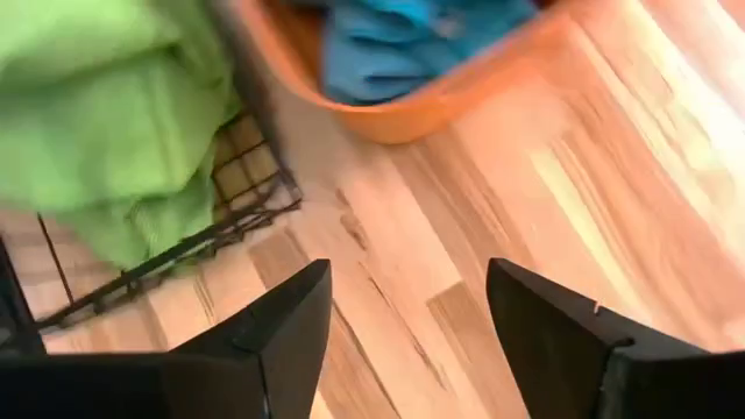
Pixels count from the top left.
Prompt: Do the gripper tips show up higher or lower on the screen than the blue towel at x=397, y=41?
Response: lower

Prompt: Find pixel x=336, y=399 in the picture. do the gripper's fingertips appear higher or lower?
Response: higher

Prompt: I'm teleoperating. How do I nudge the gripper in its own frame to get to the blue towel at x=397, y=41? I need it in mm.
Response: 1 mm right / 73 mm up / 163 mm forward

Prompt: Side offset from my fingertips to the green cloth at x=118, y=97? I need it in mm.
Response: 169 mm left

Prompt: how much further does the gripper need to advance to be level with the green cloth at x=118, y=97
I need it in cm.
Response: approximately 14.0 cm

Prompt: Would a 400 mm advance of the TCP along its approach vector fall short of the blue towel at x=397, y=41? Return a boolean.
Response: false

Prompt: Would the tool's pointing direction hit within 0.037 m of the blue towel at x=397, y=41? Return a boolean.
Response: false

